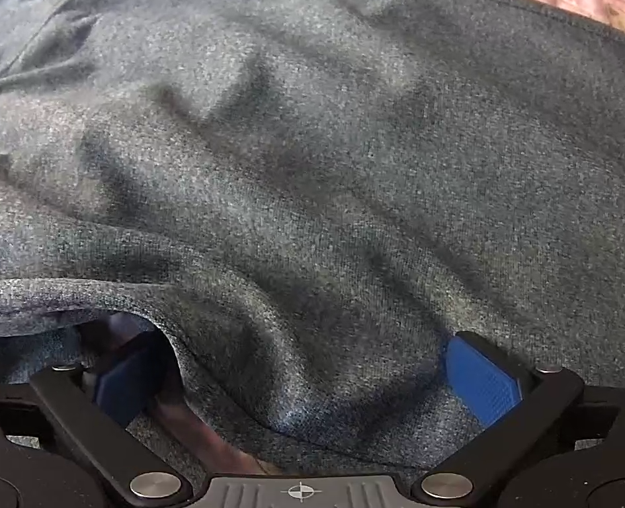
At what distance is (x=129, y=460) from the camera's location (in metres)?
0.064

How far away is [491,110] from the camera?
0.218 meters

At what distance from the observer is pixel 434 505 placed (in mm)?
56

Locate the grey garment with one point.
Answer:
[297, 131]

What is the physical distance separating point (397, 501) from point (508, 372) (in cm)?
5.2

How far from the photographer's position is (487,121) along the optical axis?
0.214 m

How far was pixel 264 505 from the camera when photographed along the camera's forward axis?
56mm

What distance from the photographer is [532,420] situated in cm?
7.3

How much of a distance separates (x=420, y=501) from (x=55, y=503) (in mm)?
47

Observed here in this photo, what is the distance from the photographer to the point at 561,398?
8.0 cm

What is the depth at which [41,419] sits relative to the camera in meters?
0.077

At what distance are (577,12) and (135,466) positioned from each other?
1.062ft

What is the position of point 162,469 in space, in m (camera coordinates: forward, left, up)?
(0.062, 0.021, -0.030)

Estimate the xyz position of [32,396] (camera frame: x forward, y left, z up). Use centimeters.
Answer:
(7.8, 5.2, -2.7)
